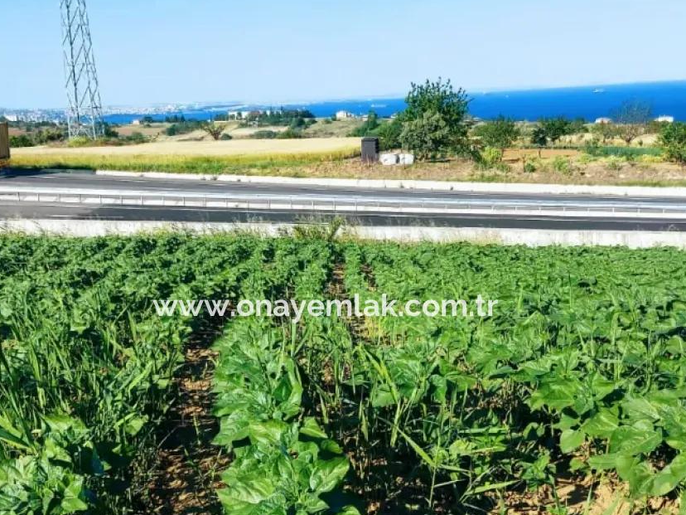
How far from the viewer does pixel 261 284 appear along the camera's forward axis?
409 inches

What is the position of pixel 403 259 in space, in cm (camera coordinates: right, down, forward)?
(127, 6, 1504)

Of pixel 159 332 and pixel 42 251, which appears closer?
pixel 159 332

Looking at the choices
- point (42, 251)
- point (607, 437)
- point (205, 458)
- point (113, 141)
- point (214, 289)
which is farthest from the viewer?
point (113, 141)

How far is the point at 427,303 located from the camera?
26.8ft

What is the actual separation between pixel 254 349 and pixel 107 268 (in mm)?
7852

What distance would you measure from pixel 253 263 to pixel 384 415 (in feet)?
28.9

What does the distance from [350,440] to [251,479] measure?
2.13m

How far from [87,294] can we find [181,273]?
303 cm

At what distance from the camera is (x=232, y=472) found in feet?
10.8

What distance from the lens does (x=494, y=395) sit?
5.86 metres

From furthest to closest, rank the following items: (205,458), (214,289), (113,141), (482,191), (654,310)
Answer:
1. (113,141)
2. (482,191)
3. (214,289)
4. (654,310)
5. (205,458)

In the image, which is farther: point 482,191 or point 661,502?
point 482,191

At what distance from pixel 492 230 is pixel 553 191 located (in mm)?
14607

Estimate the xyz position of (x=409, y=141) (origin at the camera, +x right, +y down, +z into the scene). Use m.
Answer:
(4.14, -7.20, 45.30)

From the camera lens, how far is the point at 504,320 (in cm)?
684

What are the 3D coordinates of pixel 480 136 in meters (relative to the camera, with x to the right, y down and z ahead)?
(10.08, -8.86, 53.63)

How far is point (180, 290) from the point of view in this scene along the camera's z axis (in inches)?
344

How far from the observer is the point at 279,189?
120 feet

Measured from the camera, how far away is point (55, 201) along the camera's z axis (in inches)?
1171

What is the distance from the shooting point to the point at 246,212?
90.9ft

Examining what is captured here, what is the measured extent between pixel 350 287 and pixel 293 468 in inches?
344

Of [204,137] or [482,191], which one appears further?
[204,137]
